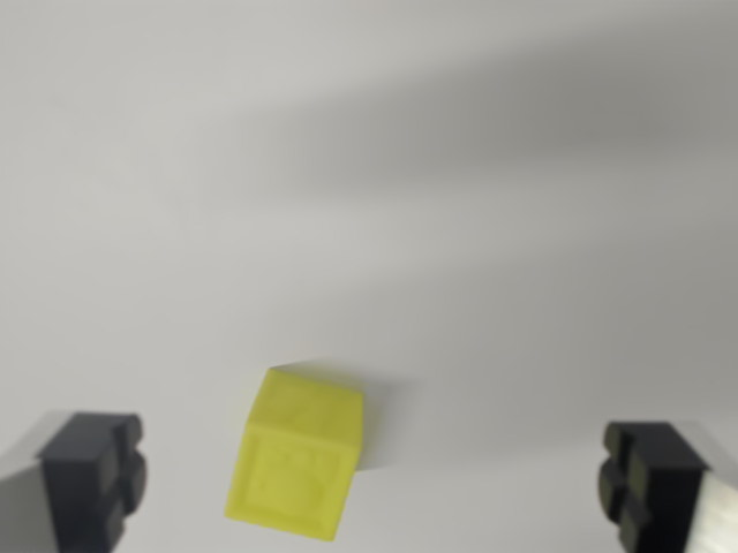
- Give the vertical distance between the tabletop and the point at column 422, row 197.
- 0.0 cm.
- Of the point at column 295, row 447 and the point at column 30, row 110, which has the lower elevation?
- The point at column 30, row 110.
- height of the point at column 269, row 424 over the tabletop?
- 5.0 cm.
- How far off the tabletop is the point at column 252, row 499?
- 5.4 cm.
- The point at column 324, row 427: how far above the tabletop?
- 4.1 cm.
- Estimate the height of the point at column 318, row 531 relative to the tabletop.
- 5.4 cm.
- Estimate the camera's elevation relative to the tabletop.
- 28.8 cm.
